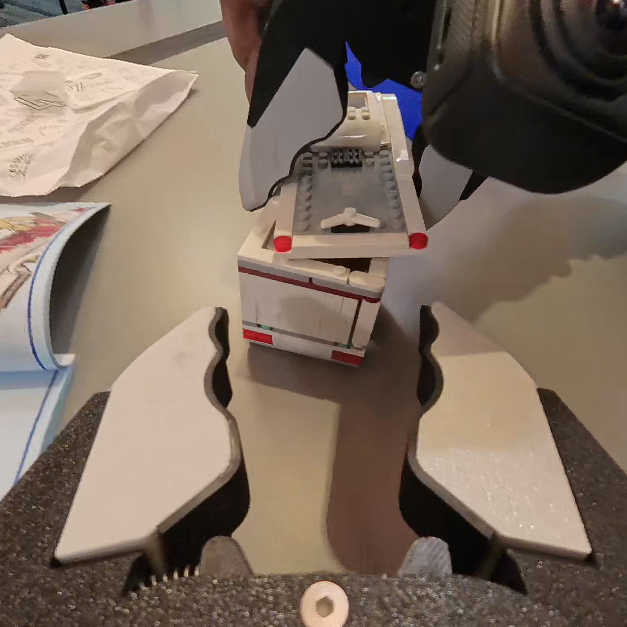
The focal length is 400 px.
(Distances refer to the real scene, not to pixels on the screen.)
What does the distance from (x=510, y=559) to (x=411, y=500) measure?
0.76 inches

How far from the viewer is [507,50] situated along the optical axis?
0.229 feet

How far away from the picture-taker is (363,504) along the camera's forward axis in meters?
0.17

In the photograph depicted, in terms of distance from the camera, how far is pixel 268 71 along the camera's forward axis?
15.6 centimetres

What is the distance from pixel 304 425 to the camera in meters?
0.19

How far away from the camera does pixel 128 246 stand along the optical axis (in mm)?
269

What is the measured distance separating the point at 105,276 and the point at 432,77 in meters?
0.23

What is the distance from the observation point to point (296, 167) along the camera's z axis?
0.21 m

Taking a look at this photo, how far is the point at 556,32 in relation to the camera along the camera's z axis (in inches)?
2.78

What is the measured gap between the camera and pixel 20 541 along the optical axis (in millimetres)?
60

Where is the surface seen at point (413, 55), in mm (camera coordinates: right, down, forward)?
(35, -89, 144)

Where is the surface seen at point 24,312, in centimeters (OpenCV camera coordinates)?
(-12.3, 0.1, 17.6)

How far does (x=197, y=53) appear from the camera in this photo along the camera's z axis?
52.4 centimetres

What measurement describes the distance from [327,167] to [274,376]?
0.11m

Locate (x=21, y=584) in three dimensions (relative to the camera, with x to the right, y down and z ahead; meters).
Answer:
(-0.041, 0.038, 0.055)
